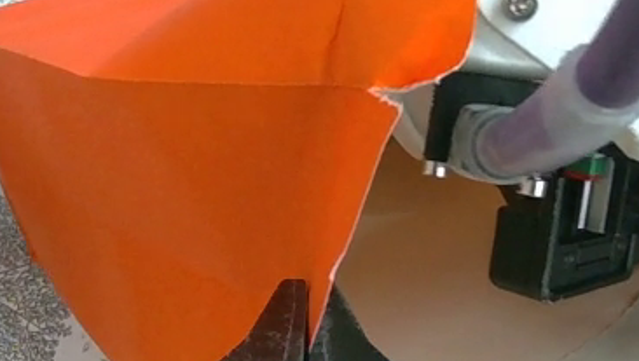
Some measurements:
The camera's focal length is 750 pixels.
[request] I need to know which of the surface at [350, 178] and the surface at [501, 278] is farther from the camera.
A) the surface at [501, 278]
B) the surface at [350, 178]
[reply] A) the surface at [501, 278]
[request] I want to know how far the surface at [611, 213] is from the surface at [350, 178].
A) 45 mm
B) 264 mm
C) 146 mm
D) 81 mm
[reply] D) 81 mm
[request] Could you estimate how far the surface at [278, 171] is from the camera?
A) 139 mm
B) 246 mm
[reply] A) 139 mm
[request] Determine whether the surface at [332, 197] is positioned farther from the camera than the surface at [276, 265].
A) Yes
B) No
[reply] B) No
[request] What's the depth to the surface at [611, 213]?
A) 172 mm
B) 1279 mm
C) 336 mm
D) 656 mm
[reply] A) 172 mm
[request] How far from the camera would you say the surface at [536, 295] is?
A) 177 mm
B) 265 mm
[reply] A) 177 mm
